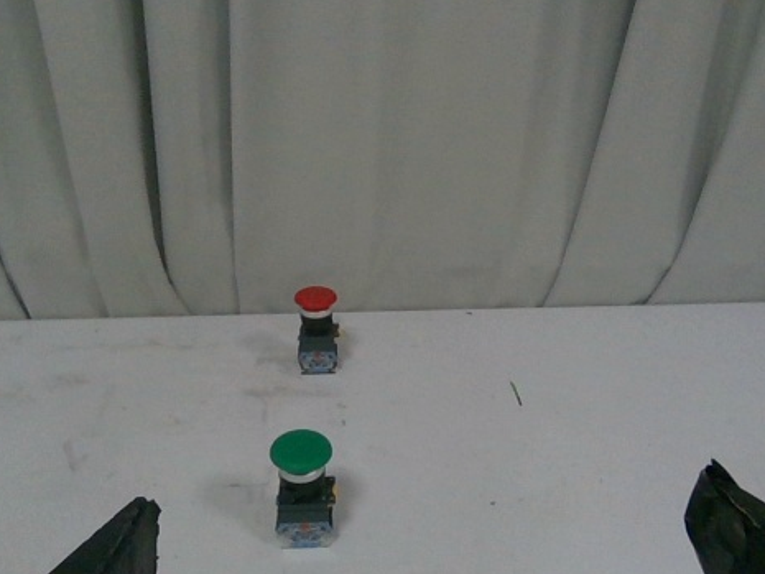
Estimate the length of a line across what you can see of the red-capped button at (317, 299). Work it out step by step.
True span ≈ 3.6 cm
Opposite edges: (295, 299), (336, 299)
Apparent span = 336 − 295 = 41 px
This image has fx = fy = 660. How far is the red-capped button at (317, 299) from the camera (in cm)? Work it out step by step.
Depth = focal length × true span / apparent span = 660 × 3.6 / 41 = 58.0 cm
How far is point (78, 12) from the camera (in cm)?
52.0
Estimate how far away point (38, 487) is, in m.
0.483
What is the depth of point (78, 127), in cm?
57.0
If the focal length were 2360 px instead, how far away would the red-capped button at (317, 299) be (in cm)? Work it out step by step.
Depth = focal length × true span / apparent span = 2360 × 3.6 / 41 = 207.2 cm
